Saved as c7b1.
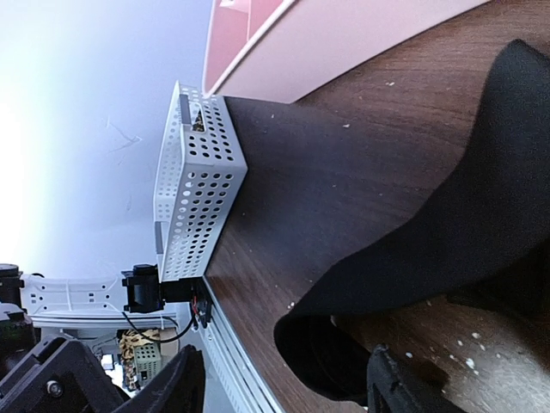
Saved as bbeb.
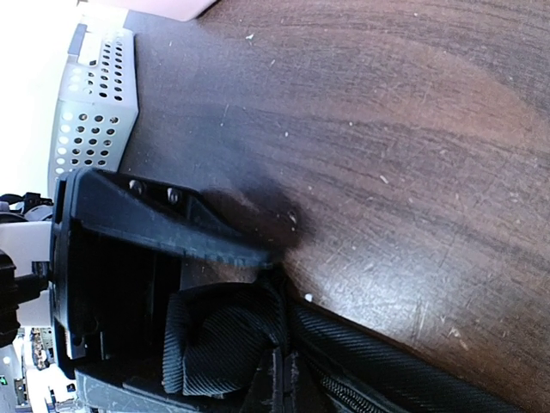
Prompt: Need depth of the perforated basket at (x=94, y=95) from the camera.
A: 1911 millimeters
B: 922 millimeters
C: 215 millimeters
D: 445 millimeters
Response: C

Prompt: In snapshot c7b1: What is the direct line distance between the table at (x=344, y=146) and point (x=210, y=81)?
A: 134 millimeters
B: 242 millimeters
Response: A

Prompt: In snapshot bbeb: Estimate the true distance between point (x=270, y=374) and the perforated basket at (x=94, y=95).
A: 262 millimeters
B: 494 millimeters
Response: A

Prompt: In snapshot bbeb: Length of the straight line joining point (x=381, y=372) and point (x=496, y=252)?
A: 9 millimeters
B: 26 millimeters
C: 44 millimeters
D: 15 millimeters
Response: C

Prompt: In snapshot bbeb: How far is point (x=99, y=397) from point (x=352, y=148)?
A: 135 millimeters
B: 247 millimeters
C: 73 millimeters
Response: A

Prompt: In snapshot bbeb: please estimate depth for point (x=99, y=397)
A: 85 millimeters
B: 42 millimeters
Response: A

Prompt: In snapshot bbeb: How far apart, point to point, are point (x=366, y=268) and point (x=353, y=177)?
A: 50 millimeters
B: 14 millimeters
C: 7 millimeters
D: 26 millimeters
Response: D

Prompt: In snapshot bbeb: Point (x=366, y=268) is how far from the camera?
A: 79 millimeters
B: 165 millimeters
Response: A

